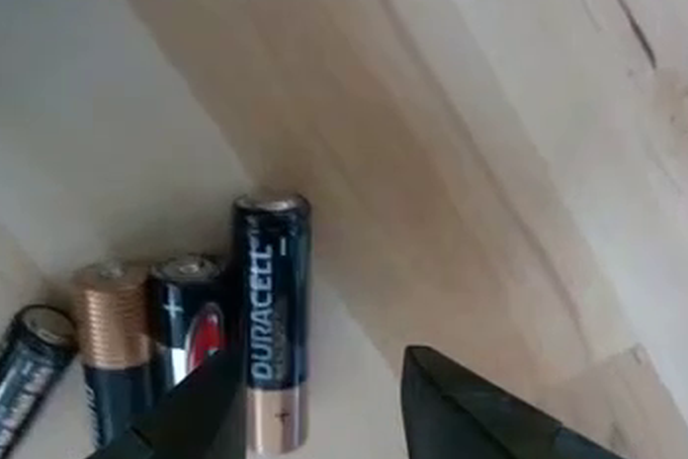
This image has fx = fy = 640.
what in-plane offset gets the end effector aligned with the dark copper-ended battery at (34, 355) in the wrist cam view
Report lengths in cm.
Answer: left by 5.1 centimetres and up by 0.0 centimetres
If we only count the gripper's forward direction, how far is the dark Duracell battery at (271, 214) from the fingertips? Report lengths in cm.
Answer: 0.5 centimetres
Give the lateral move that would center the gripper on the dark Duracell battery at (271, 214). Report lengths in cm.
Answer: left by 0.8 centimetres
find the forward offset of the dark copper-ended battery at (34, 355) from the fingertips along the gripper's pointing direction
Report lengths in cm.
Answer: 0.8 centimetres
